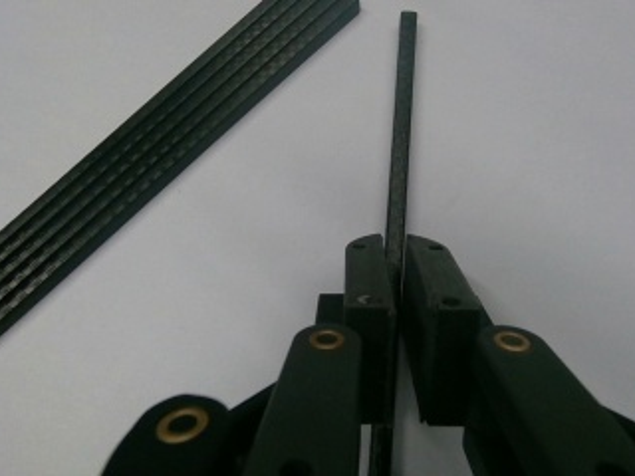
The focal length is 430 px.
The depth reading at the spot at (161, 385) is 0.115 metres.
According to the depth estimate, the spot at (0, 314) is 0.127 metres from the camera.
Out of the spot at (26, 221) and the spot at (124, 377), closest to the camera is the spot at (124, 377).
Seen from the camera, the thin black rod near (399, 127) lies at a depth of 0.136 metres.
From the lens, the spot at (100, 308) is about 0.127 metres away.
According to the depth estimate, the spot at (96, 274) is 0.132 metres from the camera.
